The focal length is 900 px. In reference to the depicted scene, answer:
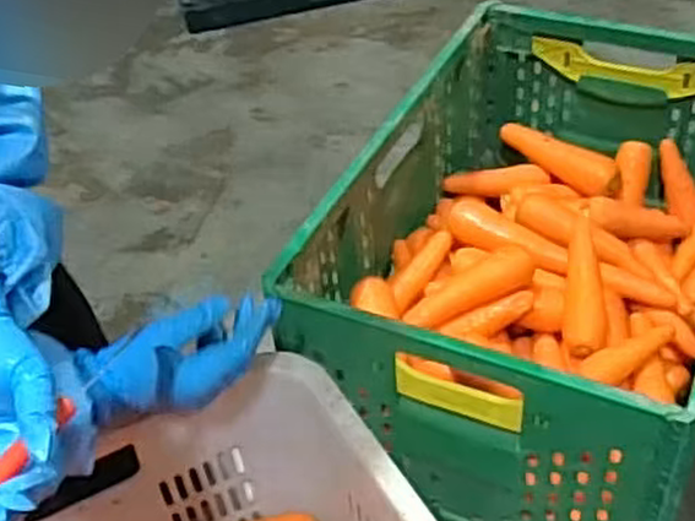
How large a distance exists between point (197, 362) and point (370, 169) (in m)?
0.389

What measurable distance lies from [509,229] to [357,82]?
2.148 feet

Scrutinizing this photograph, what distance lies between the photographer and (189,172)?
147.6cm

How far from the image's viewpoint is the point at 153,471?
76.6 centimetres

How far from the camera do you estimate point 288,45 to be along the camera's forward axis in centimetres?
178.6

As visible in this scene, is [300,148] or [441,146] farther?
[300,148]

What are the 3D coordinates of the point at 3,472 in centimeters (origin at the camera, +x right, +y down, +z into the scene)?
(-18.4, 11.4, 48.1)

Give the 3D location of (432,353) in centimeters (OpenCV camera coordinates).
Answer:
(7.1, 7.9, 75.5)

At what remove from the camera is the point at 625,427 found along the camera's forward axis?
70.6cm

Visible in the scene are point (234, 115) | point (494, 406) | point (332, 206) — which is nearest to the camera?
point (494, 406)

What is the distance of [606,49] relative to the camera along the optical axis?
3.819 feet

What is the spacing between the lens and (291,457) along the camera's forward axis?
0.803 meters

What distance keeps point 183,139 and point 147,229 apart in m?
0.236

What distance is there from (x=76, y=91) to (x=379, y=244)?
0.952 meters

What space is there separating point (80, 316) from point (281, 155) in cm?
73.1

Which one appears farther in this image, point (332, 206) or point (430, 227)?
point (430, 227)

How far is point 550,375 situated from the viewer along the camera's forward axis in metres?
0.715

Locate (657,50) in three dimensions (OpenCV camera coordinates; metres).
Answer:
(0.390, -0.263, 1.132)

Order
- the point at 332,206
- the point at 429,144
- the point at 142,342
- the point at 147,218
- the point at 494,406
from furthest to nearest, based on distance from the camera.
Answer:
the point at 147,218, the point at 429,144, the point at 332,206, the point at 494,406, the point at 142,342

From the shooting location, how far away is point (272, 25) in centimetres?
185.1

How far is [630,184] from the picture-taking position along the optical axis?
1.210 meters

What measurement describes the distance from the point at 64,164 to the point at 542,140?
0.847 metres
